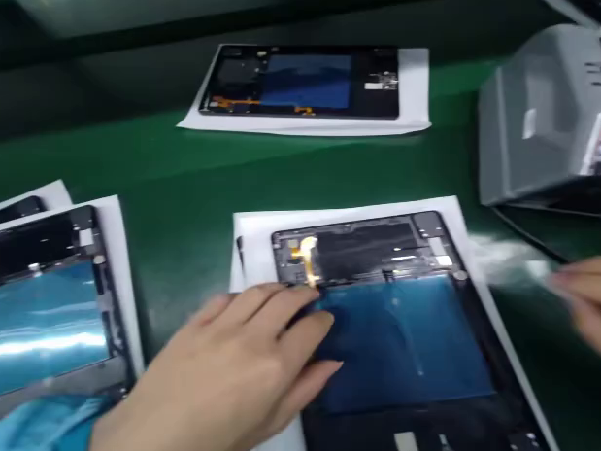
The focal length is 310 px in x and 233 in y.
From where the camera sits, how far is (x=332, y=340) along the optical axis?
26.3 cm

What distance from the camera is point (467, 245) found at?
10.98 inches

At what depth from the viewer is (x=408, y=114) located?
0.335 metres

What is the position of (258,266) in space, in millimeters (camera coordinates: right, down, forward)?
(-37, 46, 283)

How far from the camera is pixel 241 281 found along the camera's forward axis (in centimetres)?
28.2

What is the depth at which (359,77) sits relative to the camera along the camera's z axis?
0.363 metres

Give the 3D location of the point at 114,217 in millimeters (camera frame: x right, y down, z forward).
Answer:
(-185, -12, 315)

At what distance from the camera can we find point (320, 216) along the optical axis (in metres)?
0.292

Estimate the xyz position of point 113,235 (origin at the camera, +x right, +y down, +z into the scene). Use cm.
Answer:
(-17.9, 1.2, 30.8)

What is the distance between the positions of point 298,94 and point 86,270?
1.094 ft

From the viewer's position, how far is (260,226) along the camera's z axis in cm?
29.4

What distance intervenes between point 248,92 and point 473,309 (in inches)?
15.09

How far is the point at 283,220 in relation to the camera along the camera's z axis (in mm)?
292

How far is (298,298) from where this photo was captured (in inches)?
8.20
